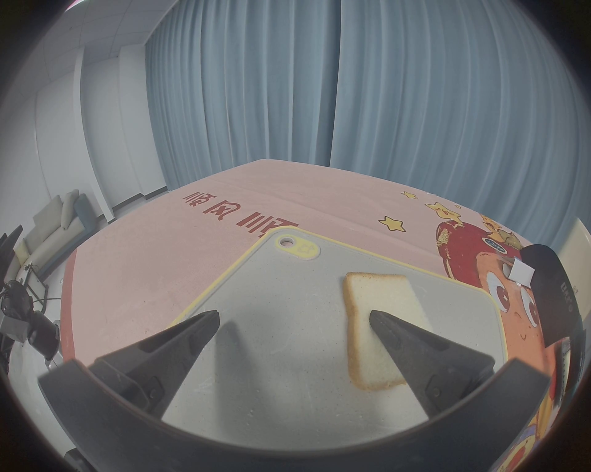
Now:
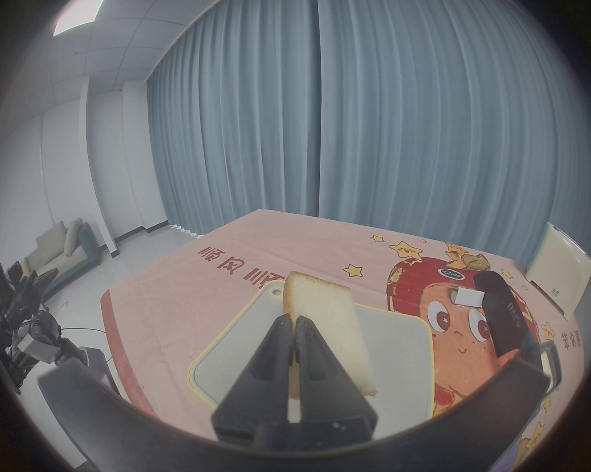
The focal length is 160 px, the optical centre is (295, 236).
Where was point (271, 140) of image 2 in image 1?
[279, 93]
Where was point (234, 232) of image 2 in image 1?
[231, 177]
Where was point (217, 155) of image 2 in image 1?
[218, 112]
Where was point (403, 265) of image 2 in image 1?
[447, 226]
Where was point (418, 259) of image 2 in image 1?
[460, 223]
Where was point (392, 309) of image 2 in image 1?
[452, 276]
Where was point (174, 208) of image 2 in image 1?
[173, 173]
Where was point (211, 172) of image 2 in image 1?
[211, 130]
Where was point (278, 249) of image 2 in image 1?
[287, 193]
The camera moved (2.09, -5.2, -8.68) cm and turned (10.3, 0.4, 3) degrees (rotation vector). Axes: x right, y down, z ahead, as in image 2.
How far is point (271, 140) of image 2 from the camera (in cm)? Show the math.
In image 1: (279, 93)
Lens distortion: too large to triangulate
Estimated depth ≈ 99.2 cm
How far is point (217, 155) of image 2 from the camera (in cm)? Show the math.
In image 1: (218, 112)
Lens distortion: too large to triangulate
Estimated depth ≈ 127.9 cm
